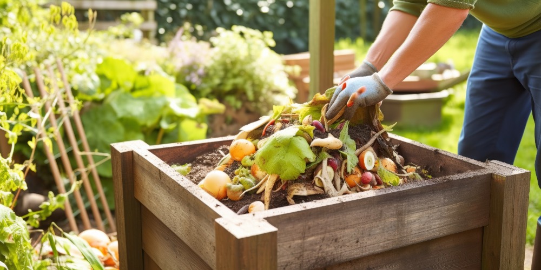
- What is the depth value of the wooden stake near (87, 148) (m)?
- 3.34 m
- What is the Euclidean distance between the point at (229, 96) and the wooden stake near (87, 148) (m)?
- 1.32 m
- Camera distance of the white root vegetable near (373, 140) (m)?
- 2.08 m
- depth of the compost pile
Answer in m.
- 1.89 m
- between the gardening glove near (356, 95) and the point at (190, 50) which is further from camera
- The point at (190, 50)
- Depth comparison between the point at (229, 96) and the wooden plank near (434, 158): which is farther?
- The point at (229, 96)
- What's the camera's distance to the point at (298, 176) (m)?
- 1.94 m
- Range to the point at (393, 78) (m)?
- 2.04 m
